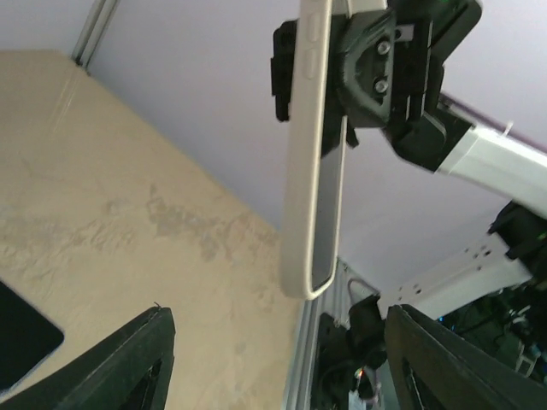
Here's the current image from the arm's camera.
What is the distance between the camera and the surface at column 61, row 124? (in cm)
54.7 centimetres
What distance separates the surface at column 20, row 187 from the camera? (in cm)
42.5 centimetres
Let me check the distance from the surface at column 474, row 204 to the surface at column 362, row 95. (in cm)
68.9 centimetres
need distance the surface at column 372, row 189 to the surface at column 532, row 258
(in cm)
38.9 centimetres
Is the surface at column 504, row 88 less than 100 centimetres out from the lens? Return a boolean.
true
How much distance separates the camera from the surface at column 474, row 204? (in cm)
73.7 centimetres
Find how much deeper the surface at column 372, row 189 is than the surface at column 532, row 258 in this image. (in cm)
36.5 centimetres
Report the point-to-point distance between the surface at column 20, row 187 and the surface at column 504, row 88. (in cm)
81.6 centimetres
